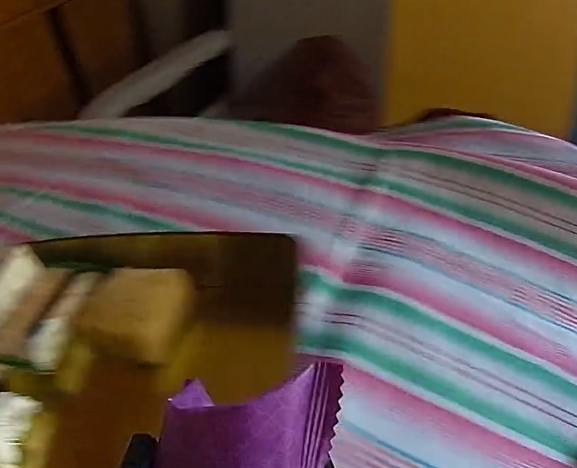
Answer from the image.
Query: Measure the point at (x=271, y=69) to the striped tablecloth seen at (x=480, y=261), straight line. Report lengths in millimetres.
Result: 763 millimeters
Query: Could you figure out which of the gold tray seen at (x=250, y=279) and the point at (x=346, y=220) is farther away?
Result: the point at (x=346, y=220)
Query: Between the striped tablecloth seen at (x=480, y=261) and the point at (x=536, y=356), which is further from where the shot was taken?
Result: the striped tablecloth seen at (x=480, y=261)
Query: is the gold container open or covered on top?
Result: open on top
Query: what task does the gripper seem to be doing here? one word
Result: packing
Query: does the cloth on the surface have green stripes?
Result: yes, it does
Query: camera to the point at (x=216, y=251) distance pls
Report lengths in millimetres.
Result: 296 millimeters
